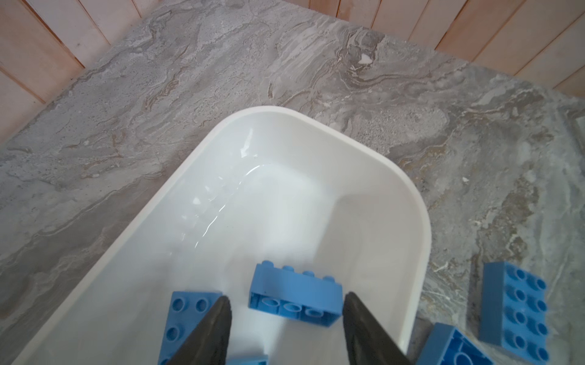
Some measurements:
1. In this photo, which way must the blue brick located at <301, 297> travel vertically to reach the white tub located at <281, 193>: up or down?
up
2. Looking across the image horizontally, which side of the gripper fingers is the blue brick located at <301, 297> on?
right
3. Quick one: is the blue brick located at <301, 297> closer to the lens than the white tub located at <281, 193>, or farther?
closer
